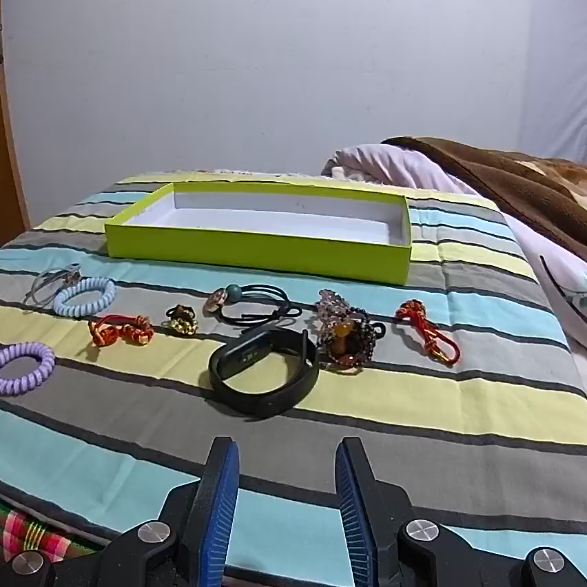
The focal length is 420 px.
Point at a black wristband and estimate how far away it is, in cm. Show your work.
Position in the image: (258, 344)
Edge pixels: (217, 398), (315, 344)
Apparent size = √((315 − 217)² + (398 − 344)²) = 112 px
Real size ≈ 6.6 cm
Depth = focal length × real size / apparent size = 420 × 6.6 / 112 = 24.8 cm
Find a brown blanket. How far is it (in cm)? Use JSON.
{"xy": [560, 198], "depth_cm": 61.9}
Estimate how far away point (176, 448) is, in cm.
20.0
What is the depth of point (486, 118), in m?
1.51
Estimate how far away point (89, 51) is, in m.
1.04
